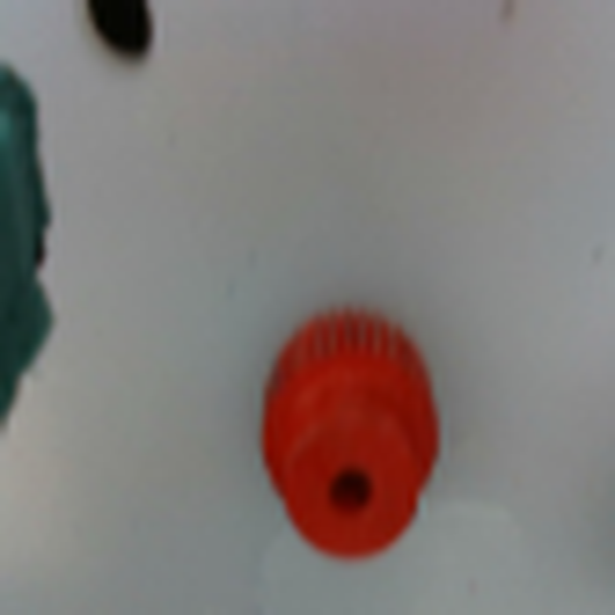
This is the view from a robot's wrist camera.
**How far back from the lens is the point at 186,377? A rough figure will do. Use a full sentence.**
The photo places the point at 186,377 at a depth of 24cm.

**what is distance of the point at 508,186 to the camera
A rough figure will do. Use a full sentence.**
Relative to the camera, the point at 508,186 sits at a depth of 21cm.

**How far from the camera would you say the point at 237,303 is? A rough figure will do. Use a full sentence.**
The estimated depth of the point at 237,303 from the camera is 23cm.

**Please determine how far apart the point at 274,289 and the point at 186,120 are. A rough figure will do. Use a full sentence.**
A string stretched from the point at 274,289 to the point at 186,120 would measure 8cm.

